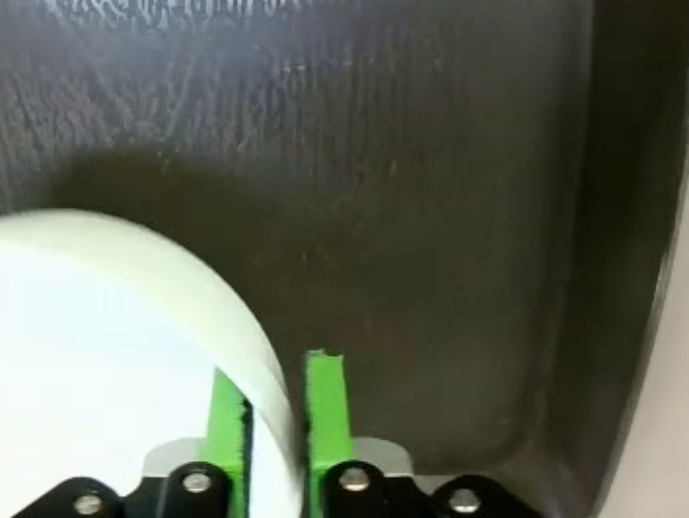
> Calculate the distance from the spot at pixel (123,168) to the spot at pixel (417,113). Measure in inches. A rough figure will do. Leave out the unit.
3
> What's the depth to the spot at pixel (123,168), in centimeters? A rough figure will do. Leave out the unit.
19
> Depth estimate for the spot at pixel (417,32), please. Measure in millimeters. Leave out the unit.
167
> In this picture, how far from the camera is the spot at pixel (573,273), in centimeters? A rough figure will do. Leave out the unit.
20
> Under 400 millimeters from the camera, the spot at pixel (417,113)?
yes
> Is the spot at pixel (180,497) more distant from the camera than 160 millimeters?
no
